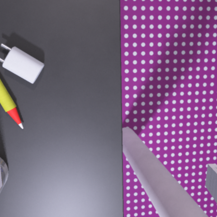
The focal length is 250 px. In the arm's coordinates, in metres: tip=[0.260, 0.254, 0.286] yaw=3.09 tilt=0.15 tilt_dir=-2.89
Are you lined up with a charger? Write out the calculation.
Charger: pixel (21, 63)
Spot straight below the gripper: (80, 93)
Offset right in the picture ≈ -0.081 m
Offset up in the picture ≈ 0.045 m
Picture right, in the arm's axes = (cos(yaw), sin(yaw)) = (cos(3.09), sin(3.09)) = (-0.999, 0.052)
Picture up, in the arm's axes = (-sin(yaw), cos(yaw)) = (-0.052, -0.999)
Move = offset right × picture right + offset up × picture up = -0.081 × (-0.999, 0.052) + 0.045 × (-0.052, -0.999) = (0.079, -0.049) m
New position = tip + move = (0.260, 0.254) + (0.079, -0.049) = (0.339, 0.205) m
Distance to move = √(0.079² + (-0.049)²) = 0.093 m
Lined up (within 0.02 m)? 0.093 ≥ 0.02, so no
